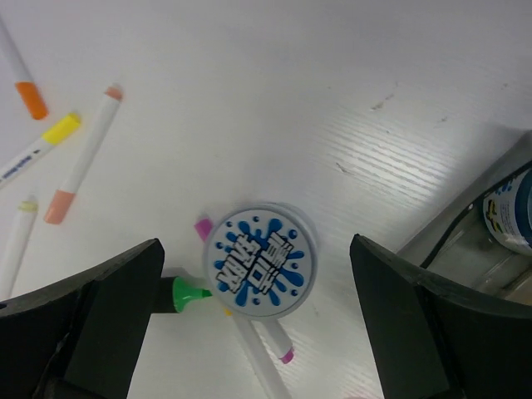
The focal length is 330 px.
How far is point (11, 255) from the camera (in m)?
0.27
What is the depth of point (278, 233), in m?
0.18
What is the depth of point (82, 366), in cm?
8.5
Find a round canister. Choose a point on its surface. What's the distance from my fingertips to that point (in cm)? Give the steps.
Where the fingertips would meet: at (256, 244), depth ≈ 14.9 cm
Round canister: at (259, 253), depth ≈ 17.8 cm
Ahead = object depth − fingertip depth = 17.8 − 14.9 = 2.9 cm
Right of the fingertips ≈ 0.1 cm
Down from the fingertips ≈ 0.9 cm
Distance = √(ahead² + right² + down²) = √(2.9² + 0.1² + 0.9²) = 3.0 cm
